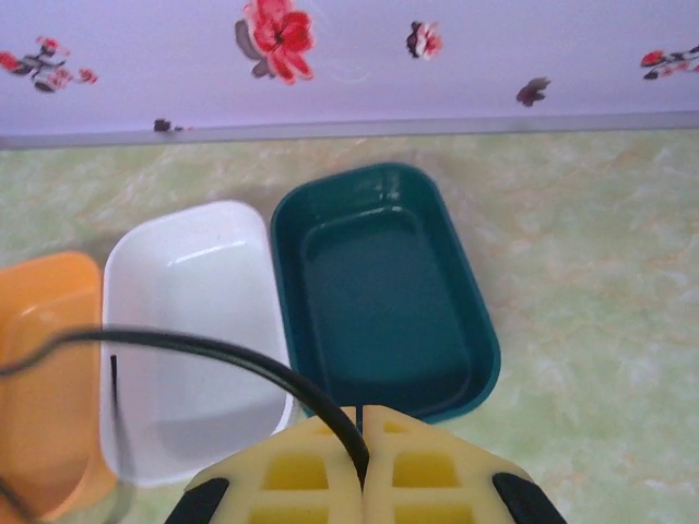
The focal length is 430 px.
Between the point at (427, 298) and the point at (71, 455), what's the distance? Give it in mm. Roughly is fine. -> about 370 mm
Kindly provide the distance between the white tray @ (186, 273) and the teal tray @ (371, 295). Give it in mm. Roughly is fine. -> about 206 mm
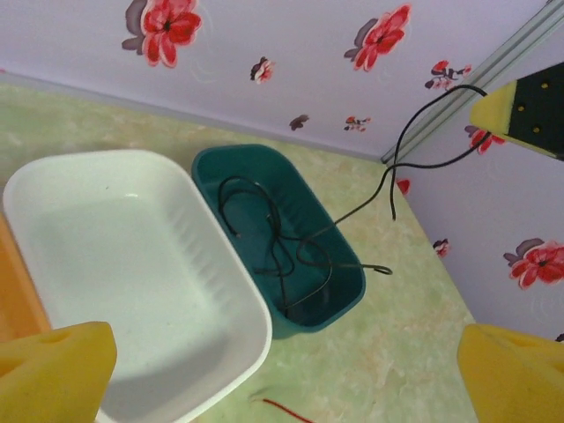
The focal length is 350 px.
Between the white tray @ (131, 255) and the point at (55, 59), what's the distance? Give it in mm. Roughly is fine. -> about 277 mm
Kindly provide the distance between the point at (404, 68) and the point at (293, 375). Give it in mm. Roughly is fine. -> about 556 mm
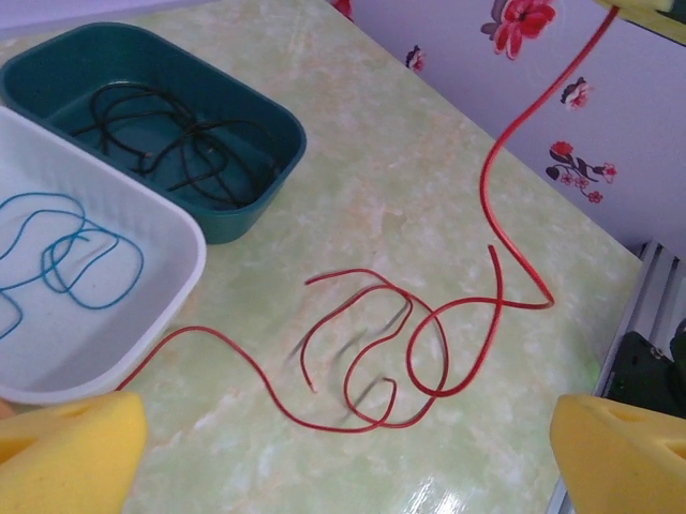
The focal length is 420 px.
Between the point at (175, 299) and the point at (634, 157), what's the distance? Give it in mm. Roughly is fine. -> about 650 mm
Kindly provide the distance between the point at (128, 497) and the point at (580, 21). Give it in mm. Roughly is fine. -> about 727 mm
